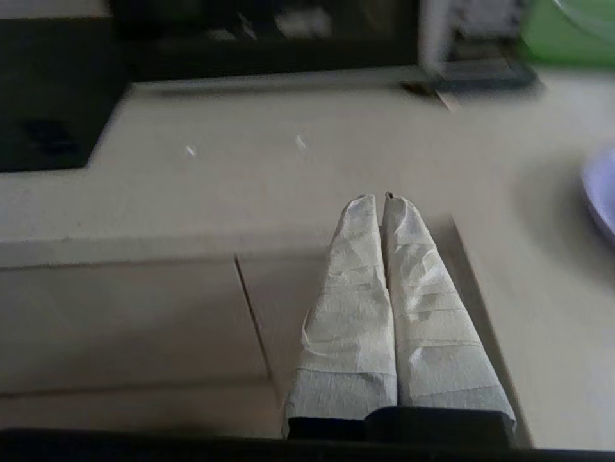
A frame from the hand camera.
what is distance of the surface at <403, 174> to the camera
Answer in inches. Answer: Around 16.8 in.
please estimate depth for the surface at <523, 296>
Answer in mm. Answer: I'd say 316 mm.
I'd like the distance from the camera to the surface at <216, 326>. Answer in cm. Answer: About 46.9 cm.
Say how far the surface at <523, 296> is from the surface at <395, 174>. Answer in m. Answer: It's about 0.175 m.
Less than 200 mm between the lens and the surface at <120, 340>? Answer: No.
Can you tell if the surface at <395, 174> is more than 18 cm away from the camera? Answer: Yes.
